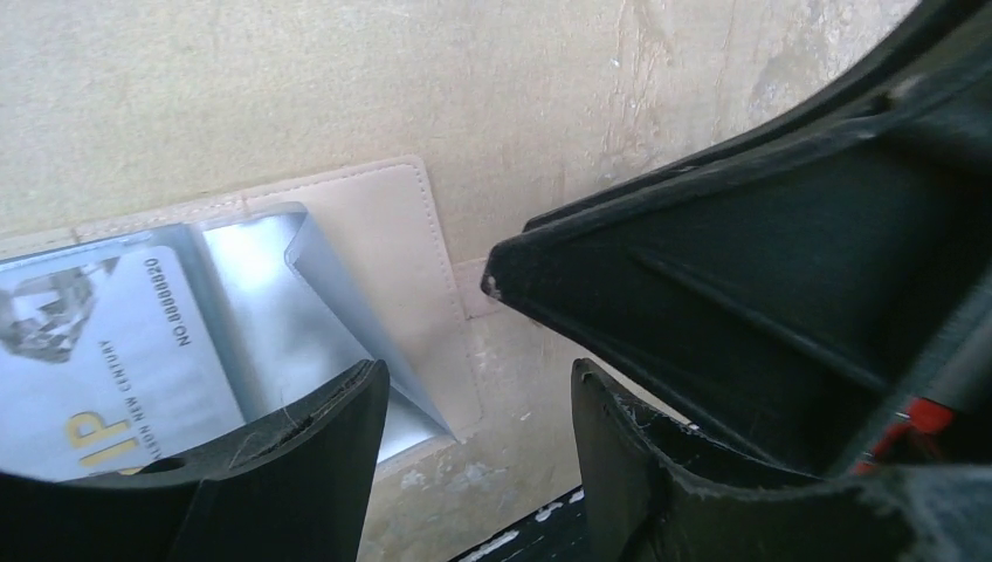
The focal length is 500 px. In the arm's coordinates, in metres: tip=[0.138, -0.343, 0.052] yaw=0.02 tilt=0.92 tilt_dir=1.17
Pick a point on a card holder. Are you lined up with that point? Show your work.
Card holder: pixel (392, 228)
Going straight down, the gripper lands at: (427, 352)
Offset right in the picture ~ -0.013 m
Offset up in the picture ~ 0.044 m
Picture right, in the arm's axes = (cos(yaw), sin(yaw)) = (cos(0.02), sin(0.02)) = (1.000, 0.020)
Picture up, in the arm's axes = (-sin(yaw), cos(yaw)) = (-0.020, 1.000)
Move = offset right * picture right + offset up * picture up = -0.013 * (1.000, 0.020) + 0.044 * (-0.020, 1.000) = (-0.014, 0.044) m
Goal = tip + move = (0.138, -0.343) + (-0.014, 0.044) = (0.124, -0.299) m
Length of the move = sqrt((-0.014)**2 + 0.044**2) = 0.046 m
Lined up (within 0.02 m)? 0.046 >= 0.02, so no
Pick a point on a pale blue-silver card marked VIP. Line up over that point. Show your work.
Pale blue-silver card marked VIP: pixel (105, 340)
Going straight down, the gripper lands at: (427, 352)
Offset right in the picture ~ -0.092 m
Offset up in the picture ~ 0.011 m
Picture right, in the arm's axes = (cos(yaw), sin(yaw)) = (cos(0.02), sin(0.02)) = (1.000, 0.020)
Picture up, in the arm's axes = (-sin(yaw), cos(yaw)) = (-0.020, 1.000)
Move = offset right * picture right + offset up * picture up = -0.092 * (1.000, 0.020) + 0.011 * (-0.020, 1.000) = (-0.092, 0.009) m
Goal = tip + move = (0.138, -0.343) + (-0.092, 0.009) = (0.046, -0.334) m
Length of the move = sqrt((-0.092)**2 + 0.009**2) = 0.092 m
Lined up before the move (within 0.02 m)? 0.092 >= 0.02, so no
